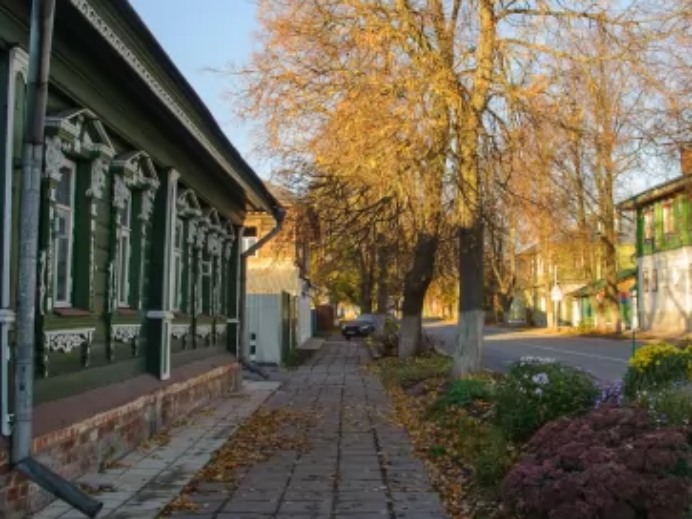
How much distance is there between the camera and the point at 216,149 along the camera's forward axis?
41.1 ft

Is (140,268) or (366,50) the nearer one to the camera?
(140,268)

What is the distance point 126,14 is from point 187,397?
6.71m

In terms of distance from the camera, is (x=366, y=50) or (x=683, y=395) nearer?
(x=683, y=395)

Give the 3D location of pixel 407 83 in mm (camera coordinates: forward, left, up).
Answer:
(13080, -893, 2576)

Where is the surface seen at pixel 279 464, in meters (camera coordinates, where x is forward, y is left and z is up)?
(8.97, 0.65, -2.01)

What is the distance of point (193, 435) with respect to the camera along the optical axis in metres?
10.9

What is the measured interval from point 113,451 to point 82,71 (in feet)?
11.7

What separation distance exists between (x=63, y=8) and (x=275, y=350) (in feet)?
63.6

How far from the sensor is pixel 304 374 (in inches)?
864

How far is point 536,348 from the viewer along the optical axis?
1314 inches

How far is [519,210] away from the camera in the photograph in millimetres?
15903

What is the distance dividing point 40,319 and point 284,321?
2025 centimetres

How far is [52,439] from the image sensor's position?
700cm

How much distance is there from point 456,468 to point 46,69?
16.5ft

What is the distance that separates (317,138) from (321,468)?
23.4 feet

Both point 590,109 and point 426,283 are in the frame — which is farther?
point 426,283

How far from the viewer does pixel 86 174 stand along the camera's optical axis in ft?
27.3

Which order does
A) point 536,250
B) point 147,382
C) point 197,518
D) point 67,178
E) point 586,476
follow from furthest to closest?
point 536,250 > point 147,382 > point 67,178 > point 197,518 > point 586,476

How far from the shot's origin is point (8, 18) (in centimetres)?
613

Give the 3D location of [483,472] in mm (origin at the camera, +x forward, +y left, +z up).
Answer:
(7208, -1105, -1708)

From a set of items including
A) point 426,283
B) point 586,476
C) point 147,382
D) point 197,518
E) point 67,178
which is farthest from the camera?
point 426,283

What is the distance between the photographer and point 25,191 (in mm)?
5975
